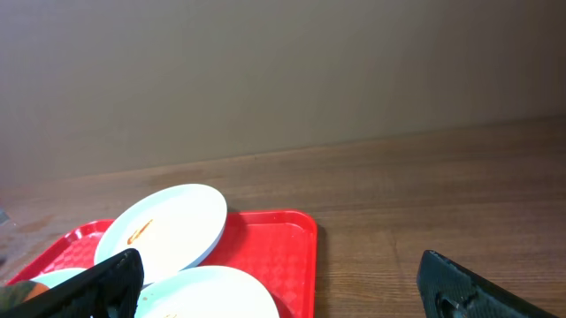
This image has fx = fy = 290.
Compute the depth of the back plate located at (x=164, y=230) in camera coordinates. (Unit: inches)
16.5 inches
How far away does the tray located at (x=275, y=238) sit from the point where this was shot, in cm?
37.2 centimetres
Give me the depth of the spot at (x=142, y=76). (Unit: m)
0.580 metres
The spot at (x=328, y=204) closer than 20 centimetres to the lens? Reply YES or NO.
NO
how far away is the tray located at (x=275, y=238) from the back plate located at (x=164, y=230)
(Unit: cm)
17.0 centimetres
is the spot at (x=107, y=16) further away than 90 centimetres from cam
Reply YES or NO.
NO
